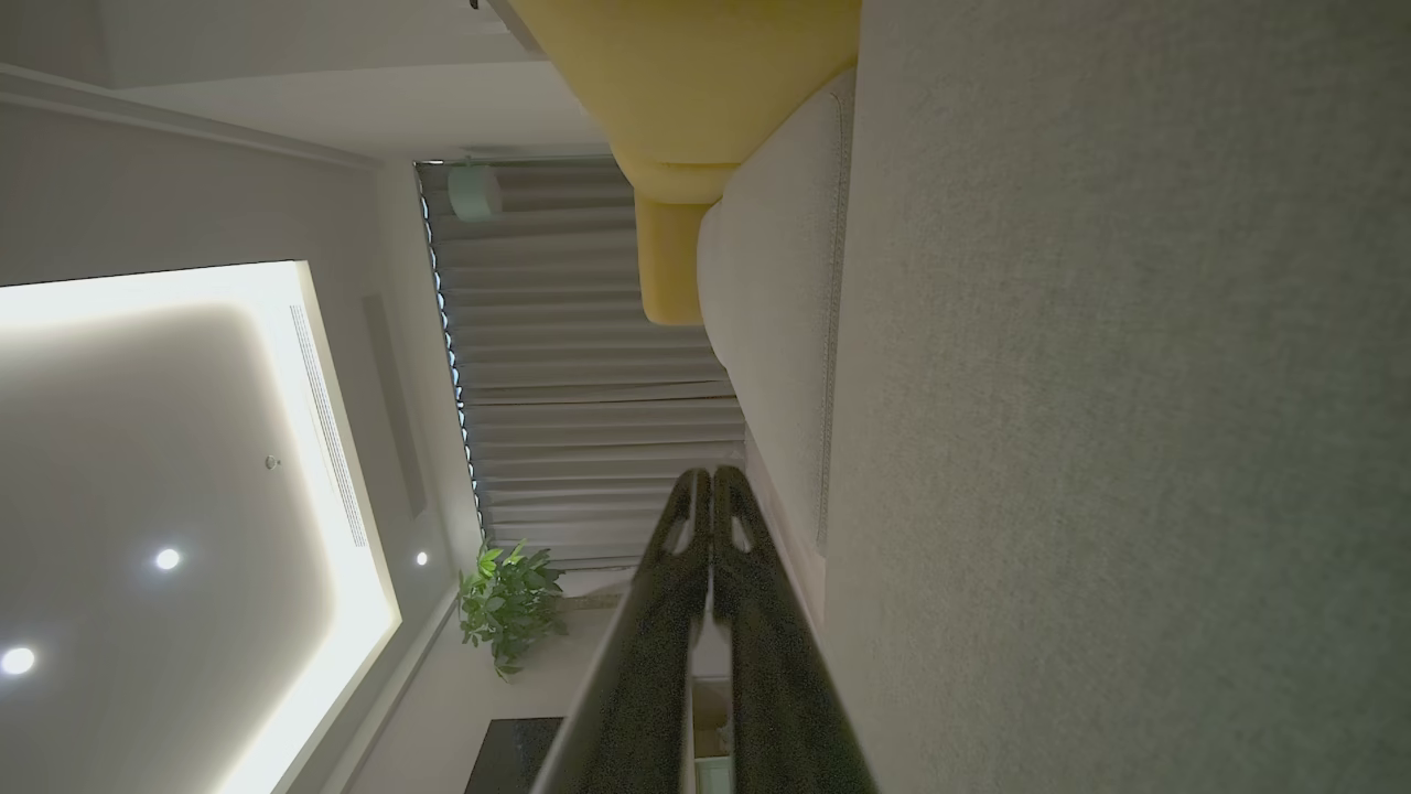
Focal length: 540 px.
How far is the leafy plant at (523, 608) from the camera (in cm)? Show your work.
Actual size ~ 58.4 cm
Edges: (461, 616), (557, 605)
Apparent size = sqrt((557 - 461)**2 + (616 - 605)**2) = 97 px
Depth = focal length * actual size / apparent size = 540 * 58.4 / 97 = 325.1 cm
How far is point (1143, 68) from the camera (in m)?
0.13
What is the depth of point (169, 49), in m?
1.49
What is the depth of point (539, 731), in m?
2.85
